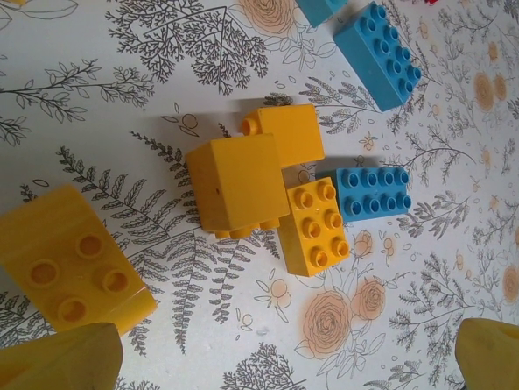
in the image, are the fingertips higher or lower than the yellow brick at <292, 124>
lower
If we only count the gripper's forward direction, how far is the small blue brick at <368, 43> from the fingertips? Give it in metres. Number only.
0.172
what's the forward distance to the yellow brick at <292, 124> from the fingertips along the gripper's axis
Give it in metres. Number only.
0.114
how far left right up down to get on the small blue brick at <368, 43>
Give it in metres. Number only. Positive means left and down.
-0.052, -0.074
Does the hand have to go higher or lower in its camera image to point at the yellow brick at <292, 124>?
up
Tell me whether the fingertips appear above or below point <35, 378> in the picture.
above
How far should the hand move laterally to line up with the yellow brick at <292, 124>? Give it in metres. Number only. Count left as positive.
-0.003
